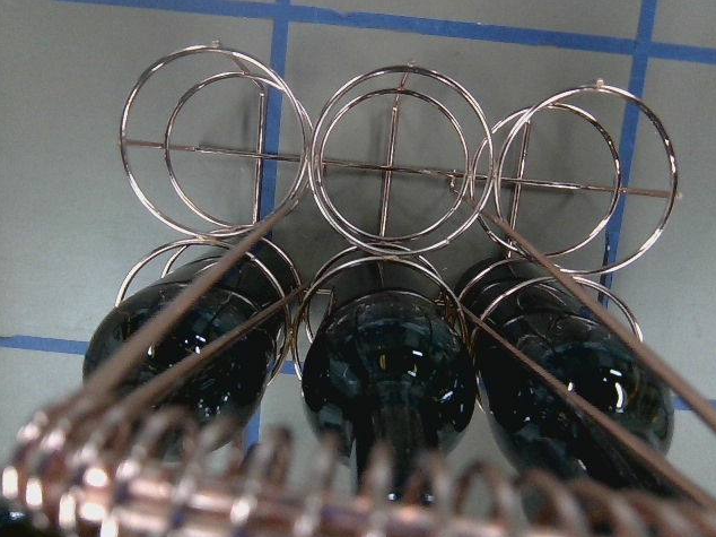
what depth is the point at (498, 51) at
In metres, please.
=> Its depth is about 0.334 m.
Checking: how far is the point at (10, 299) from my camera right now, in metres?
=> Depth: 0.368 m.
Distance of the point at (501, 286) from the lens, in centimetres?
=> Approximately 28.6 cm.
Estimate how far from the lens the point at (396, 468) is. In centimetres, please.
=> About 13.0 cm.
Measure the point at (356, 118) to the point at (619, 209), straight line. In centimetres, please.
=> ~18.7 cm
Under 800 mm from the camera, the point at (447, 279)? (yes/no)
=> Yes.
